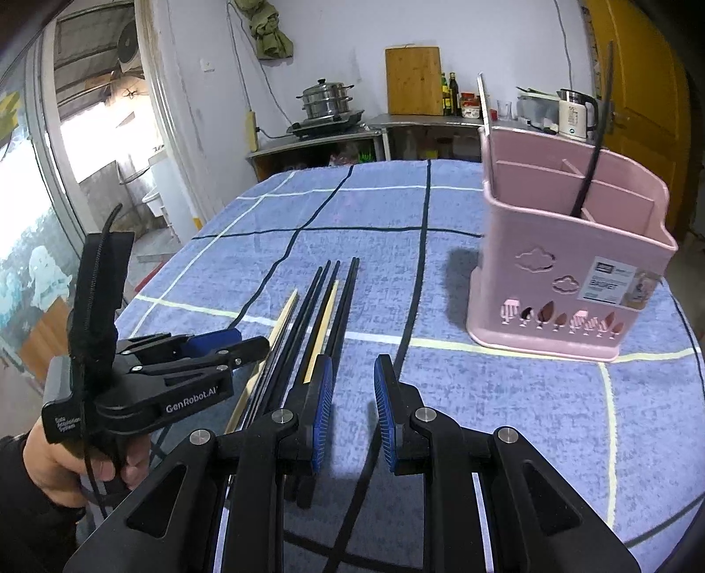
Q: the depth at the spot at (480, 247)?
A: Looks like 10.5 in.
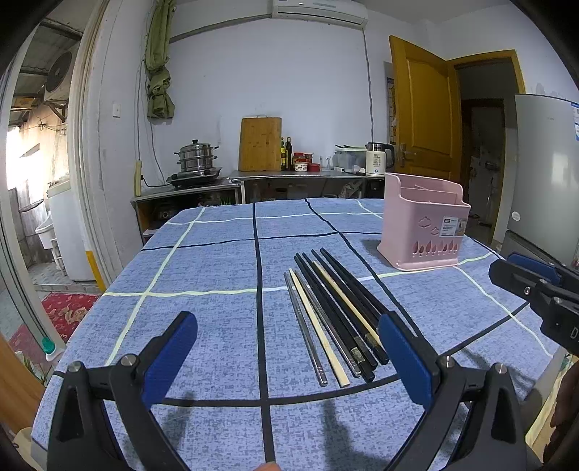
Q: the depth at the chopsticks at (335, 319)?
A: Looks like 8.9 in.
